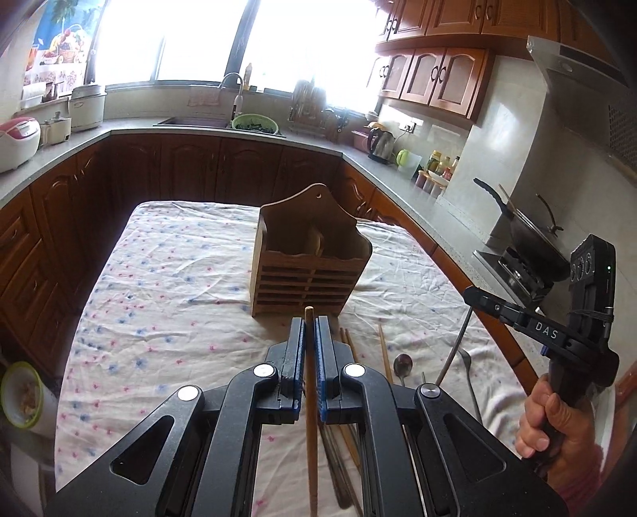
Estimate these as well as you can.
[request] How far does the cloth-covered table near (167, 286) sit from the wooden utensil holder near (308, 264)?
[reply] 8.8 inches
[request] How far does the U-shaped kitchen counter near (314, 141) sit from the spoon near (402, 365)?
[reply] 57.2 inches
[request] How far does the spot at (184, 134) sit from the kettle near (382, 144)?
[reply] 48.0 inches
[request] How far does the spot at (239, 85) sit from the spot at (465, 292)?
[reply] 74.6 inches
